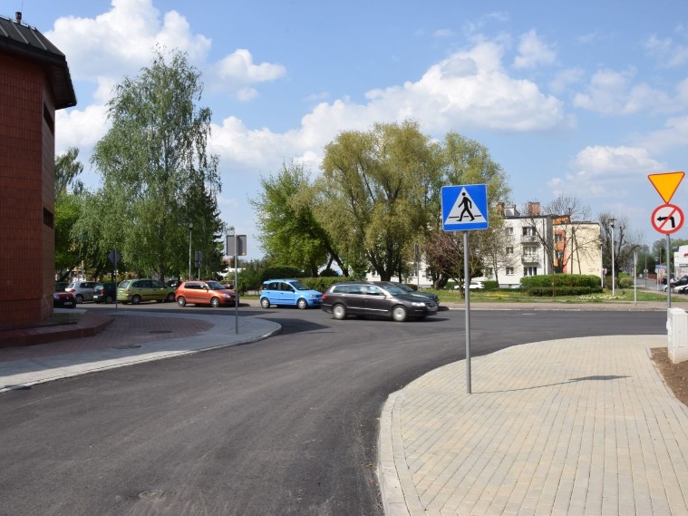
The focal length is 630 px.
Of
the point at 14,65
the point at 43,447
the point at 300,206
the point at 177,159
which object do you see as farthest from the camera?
the point at 300,206

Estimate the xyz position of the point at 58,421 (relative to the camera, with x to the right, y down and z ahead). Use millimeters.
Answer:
(-3406, 1946, 7431)

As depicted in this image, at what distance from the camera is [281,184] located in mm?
58303

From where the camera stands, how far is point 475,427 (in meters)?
6.77

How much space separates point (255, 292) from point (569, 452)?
44.9 metres

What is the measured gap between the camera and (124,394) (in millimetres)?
9113

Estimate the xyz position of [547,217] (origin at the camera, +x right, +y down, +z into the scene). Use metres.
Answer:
(20.46, -4.12, 64.13)

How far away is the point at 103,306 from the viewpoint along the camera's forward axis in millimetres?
39390

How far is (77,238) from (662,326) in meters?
35.9

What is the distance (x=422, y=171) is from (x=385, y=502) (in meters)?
44.3

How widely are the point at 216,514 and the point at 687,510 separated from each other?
3233 mm

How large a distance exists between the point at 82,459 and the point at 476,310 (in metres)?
25.7

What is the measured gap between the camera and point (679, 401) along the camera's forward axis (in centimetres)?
809

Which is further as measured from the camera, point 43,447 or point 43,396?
point 43,396

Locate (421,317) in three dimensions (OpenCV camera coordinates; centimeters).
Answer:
(286, 219, 2321)

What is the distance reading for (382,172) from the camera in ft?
156

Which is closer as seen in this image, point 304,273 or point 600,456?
point 600,456

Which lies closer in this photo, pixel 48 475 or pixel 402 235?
pixel 48 475

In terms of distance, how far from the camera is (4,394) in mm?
9159

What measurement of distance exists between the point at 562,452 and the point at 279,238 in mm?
52605

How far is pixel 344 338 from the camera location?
1718 centimetres

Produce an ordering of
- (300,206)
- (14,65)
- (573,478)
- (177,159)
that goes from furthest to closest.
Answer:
(300,206), (177,159), (14,65), (573,478)

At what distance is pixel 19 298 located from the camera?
16525 millimetres
